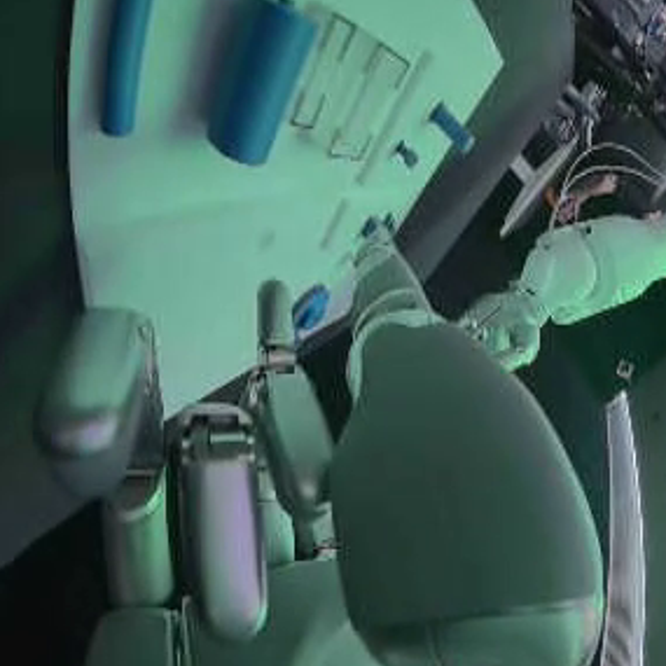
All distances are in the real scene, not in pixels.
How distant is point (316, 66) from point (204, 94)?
I get 59 millimetres.

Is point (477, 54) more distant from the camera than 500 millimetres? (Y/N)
N.

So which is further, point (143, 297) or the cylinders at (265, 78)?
I think point (143, 297).

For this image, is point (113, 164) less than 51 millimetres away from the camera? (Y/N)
N.

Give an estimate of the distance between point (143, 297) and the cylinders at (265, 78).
About 135 millimetres.

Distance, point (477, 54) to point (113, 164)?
It's about 315 millimetres.

